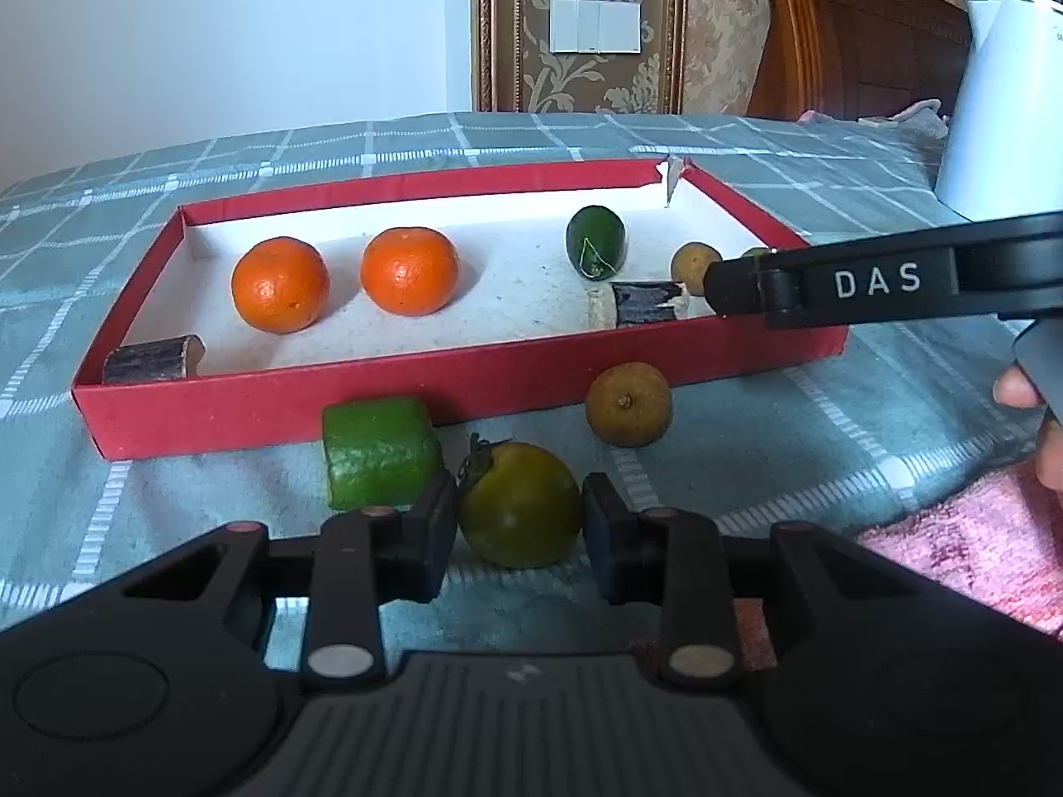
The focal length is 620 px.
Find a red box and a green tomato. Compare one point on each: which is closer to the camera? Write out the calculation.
Red box: at (393, 370), depth ≈ 18.8 cm
Green tomato: at (519, 505), depth ≈ 14.2 cm
Compare the depths: 14.2 < 18.8
Answer: green tomato
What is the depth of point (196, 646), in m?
0.057
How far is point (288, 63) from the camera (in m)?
0.777
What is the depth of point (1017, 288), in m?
0.089
